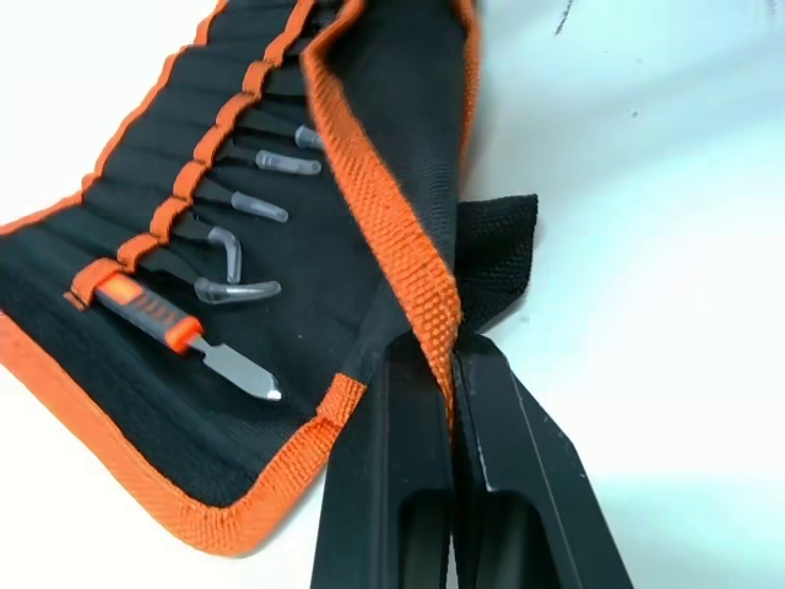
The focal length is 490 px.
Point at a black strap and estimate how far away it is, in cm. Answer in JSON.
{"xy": [497, 252], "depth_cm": 10.8}
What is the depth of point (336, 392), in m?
0.103
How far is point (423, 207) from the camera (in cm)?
9.8
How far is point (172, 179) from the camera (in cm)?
15.5
